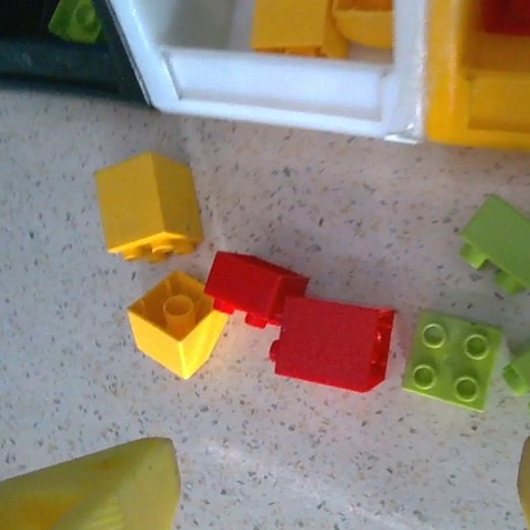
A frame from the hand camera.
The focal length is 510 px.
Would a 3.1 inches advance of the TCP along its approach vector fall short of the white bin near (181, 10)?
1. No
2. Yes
2.
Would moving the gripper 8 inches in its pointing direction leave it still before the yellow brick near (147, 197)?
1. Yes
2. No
2.
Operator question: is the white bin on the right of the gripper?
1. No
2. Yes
1.
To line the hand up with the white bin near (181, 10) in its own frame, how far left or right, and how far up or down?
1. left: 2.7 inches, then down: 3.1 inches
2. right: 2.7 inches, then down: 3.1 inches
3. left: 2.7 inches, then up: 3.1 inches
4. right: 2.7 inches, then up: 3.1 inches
3.
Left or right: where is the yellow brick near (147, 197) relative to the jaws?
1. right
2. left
2.
